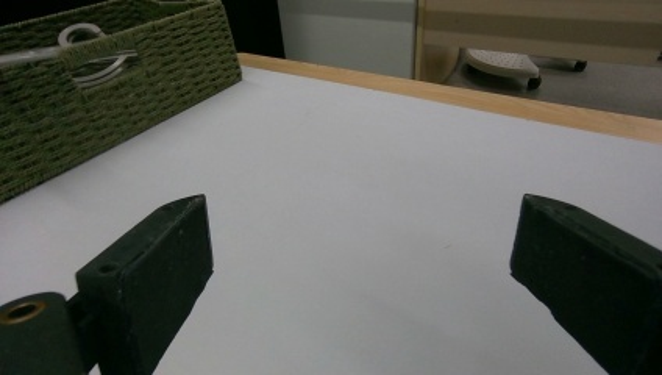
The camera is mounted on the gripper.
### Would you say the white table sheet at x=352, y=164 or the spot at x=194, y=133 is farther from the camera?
the spot at x=194, y=133

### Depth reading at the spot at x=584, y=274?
2.9 inches

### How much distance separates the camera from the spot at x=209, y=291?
9.8 inches

